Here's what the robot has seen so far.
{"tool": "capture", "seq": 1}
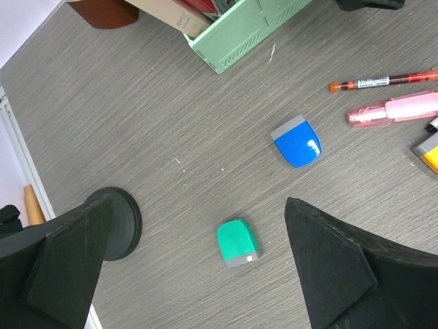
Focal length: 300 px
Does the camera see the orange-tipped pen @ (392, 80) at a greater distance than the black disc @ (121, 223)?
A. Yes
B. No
B
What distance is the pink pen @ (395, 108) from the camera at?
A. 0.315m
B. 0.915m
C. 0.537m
A
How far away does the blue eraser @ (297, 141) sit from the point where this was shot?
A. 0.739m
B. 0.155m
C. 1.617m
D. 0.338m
D
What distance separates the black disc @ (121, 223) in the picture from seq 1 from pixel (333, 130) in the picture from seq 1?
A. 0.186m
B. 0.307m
B
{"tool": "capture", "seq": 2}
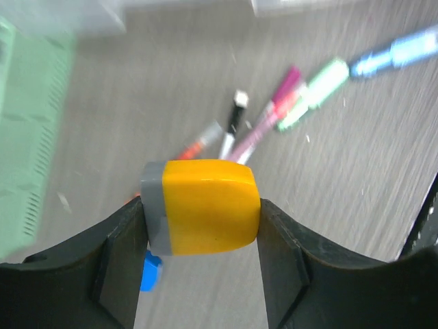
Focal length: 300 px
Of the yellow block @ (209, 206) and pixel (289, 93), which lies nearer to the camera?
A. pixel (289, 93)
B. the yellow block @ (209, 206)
B
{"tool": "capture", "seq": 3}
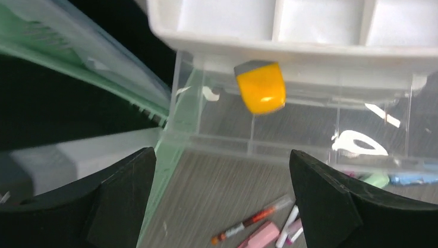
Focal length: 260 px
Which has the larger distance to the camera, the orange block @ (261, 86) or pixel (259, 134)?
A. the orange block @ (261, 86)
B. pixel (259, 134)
B
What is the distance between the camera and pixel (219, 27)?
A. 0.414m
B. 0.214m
B
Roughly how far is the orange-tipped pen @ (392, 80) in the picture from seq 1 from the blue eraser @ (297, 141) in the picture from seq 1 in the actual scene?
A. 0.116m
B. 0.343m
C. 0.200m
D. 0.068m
A
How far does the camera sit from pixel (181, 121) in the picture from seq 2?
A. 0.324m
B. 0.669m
A
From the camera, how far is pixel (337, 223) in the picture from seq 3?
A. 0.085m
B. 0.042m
A
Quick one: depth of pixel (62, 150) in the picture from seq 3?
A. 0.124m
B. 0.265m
B
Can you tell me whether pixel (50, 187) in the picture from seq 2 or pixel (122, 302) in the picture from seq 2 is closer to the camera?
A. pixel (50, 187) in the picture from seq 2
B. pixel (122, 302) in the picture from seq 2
B
